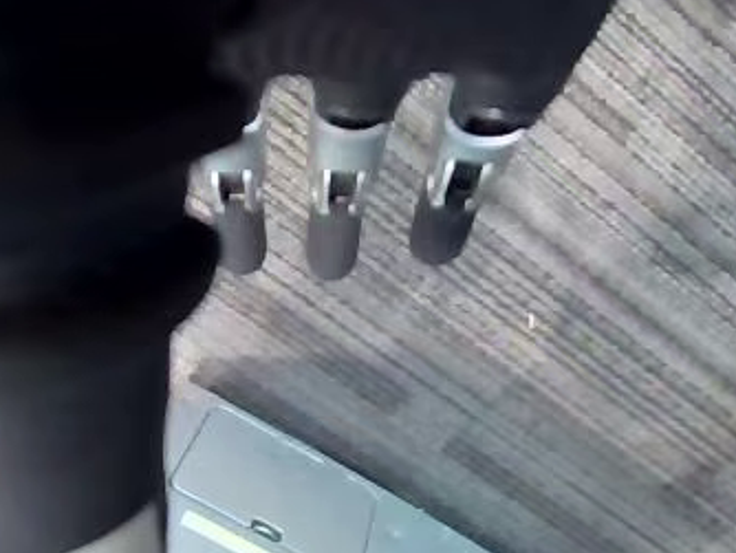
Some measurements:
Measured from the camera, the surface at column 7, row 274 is 4.9 centimeters away.
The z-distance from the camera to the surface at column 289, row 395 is 50.9 centimeters.
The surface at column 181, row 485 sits 44.5 centimeters from the camera.
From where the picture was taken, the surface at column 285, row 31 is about 7.1 centimeters away.
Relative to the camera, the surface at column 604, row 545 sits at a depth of 52.9 centimeters.
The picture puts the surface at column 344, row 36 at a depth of 7.6 centimeters.
